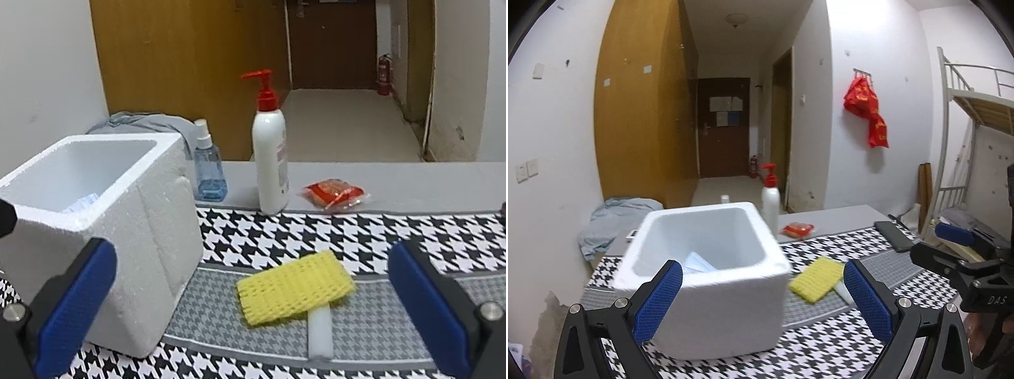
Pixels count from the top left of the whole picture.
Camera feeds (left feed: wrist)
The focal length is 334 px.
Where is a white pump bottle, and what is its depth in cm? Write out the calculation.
Position in the image: (270, 157)
Endpoints: (252, 144), (287, 139)
Size in the image = √((287 - 252)² + (144 - 139)²) = 35 px
Actual size ≈ 4.7 cm
Depth = focal length · actual size / size in the image = 334 · 4.7 / 35 = 44.9 cm
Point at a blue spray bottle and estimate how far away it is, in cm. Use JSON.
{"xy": [209, 170], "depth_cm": 50.4}
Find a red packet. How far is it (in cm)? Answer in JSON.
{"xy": [335, 194], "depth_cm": 45.7}
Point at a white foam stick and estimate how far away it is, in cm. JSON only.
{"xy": [318, 331], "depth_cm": 26.8}
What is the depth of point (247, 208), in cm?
49.1
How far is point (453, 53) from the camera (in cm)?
146.7
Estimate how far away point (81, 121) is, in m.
1.519
